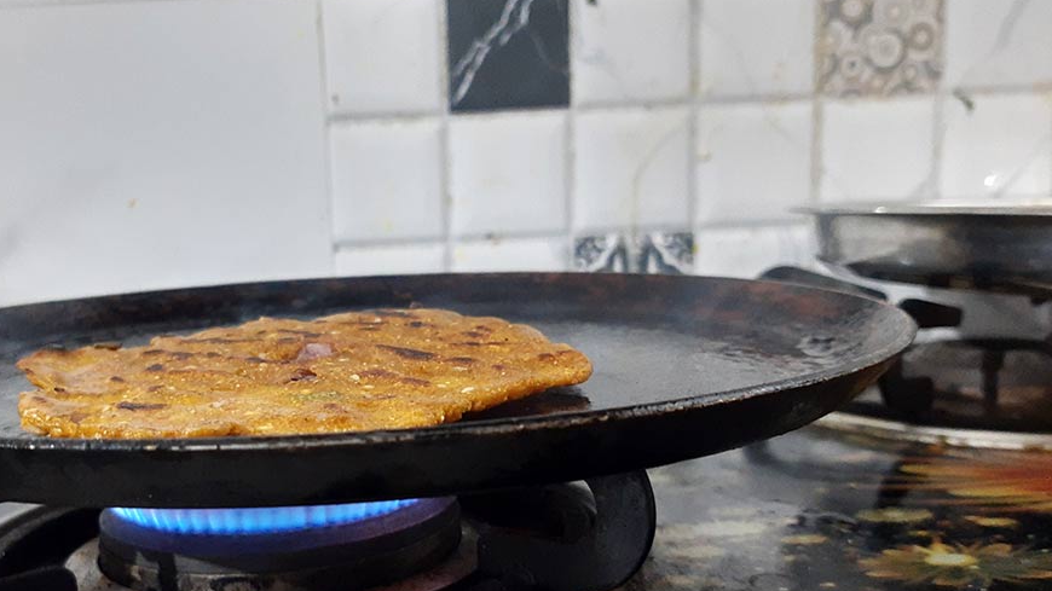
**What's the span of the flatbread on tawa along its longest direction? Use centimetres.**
15.2

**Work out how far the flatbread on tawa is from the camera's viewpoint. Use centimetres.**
36.7

